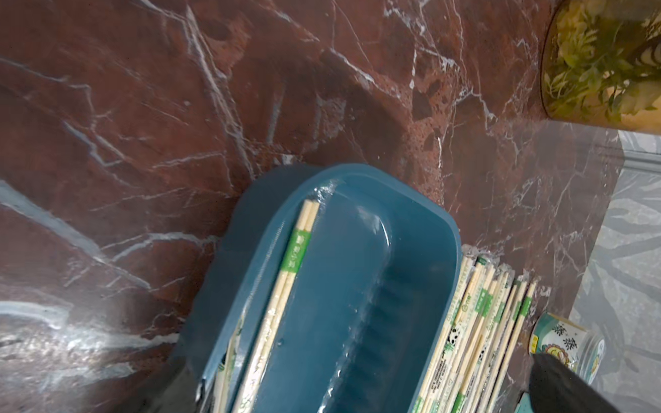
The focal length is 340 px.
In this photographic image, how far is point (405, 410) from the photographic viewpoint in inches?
9.77

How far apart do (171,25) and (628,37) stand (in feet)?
1.337

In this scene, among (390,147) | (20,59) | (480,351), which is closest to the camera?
(20,59)

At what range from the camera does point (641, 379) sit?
61.6 cm

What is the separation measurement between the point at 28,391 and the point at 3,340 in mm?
27

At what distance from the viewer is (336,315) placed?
10.62 inches

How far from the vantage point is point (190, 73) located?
17.1 cm

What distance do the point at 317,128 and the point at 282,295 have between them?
105 millimetres

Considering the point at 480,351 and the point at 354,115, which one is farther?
the point at 480,351

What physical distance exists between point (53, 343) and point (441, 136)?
0.284 metres

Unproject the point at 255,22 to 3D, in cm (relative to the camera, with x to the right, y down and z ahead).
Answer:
(-4.0, -9.4, 18.1)

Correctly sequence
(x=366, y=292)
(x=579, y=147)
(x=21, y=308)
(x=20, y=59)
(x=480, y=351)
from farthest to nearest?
(x=579, y=147) → (x=480, y=351) → (x=366, y=292) → (x=21, y=308) → (x=20, y=59)

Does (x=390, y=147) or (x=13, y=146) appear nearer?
(x=13, y=146)

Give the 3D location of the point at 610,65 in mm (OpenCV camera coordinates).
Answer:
(294, -138, 319)

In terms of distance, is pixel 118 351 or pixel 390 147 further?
pixel 390 147

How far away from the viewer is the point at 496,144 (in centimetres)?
35.2

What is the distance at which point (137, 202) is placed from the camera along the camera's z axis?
17.4cm

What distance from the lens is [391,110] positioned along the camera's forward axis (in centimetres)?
25.2

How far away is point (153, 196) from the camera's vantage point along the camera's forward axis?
0.581ft

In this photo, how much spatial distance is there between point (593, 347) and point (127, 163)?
25.18 inches

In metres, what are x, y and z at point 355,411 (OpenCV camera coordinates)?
(0.021, 0.148, 0.273)

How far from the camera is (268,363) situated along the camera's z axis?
9.63 inches

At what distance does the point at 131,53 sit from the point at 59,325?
0.121 m
